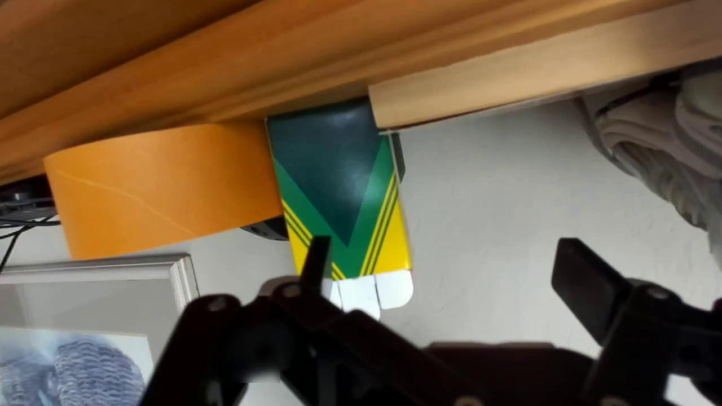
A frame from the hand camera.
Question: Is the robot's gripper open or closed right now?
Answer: It's open

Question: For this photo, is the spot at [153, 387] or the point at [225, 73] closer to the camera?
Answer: That would be the spot at [153, 387].

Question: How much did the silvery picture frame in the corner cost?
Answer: Can't tell from the photo

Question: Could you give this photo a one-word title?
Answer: Reaching

